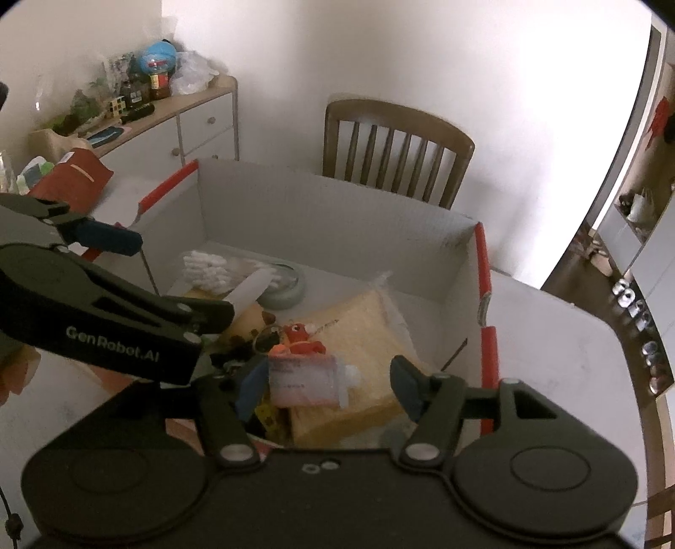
1. Depth of the red envelope near (78, 175) from the viewer?
Around 35.8 centimeters.
2. The pink-and-white sachet near (306, 378) — depth?
Around 14.2 centimeters.
3. From the camera's point of view, is pixel (473, 64) or pixel (527, 165) farther away?
Pixel (527, 165).
4. Could you check which is nearer to the camera, pixel (575, 265) or pixel (568, 93)?
Pixel (568, 93).
